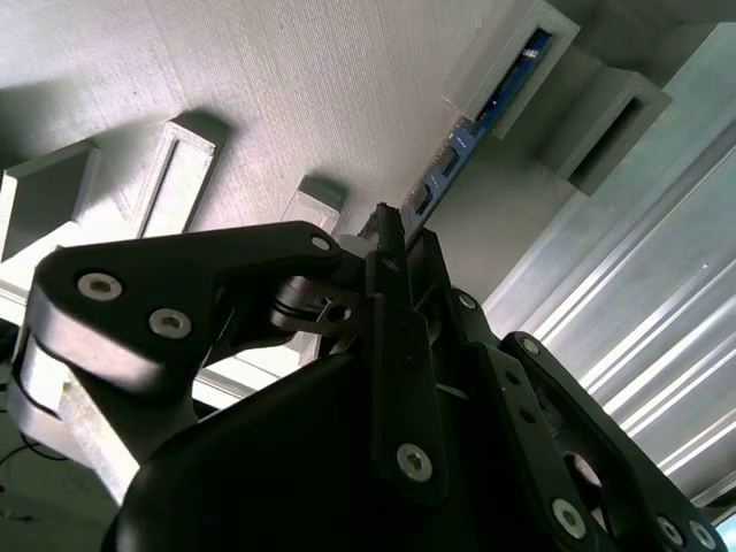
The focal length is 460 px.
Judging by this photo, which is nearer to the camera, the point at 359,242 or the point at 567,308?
the point at 359,242

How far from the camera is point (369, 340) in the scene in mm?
90

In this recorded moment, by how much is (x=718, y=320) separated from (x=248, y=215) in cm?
20.8

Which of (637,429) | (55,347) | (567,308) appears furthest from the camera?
(637,429)

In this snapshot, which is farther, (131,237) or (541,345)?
(131,237)

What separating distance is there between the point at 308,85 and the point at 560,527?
13.9cm

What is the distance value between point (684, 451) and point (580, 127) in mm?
202

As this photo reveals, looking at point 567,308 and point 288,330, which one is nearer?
point 288,330

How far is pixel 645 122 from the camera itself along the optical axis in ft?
0.436

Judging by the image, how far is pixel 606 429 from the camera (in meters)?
0.097

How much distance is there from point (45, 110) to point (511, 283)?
7.34 inches

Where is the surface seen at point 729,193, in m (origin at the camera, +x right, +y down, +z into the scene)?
(0.140, -0.030, 0.173)

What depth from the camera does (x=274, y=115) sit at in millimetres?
156

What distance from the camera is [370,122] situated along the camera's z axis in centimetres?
15.7

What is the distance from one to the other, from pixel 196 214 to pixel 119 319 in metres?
0.111

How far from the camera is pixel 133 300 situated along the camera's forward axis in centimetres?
7.5

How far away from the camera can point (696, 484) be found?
9.99 inches

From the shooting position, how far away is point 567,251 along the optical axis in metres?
0.185

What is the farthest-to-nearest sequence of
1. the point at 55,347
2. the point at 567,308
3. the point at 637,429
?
1. the point at 637,429
2. the point at 567,308
3. the point at 55,347

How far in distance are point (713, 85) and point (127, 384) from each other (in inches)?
7.69

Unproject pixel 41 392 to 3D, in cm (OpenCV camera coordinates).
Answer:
(-5.5, 2.0, 7.6)

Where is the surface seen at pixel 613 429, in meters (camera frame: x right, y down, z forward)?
(0.054, 0.034, 0.099)

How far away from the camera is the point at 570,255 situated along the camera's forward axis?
0.611 feet
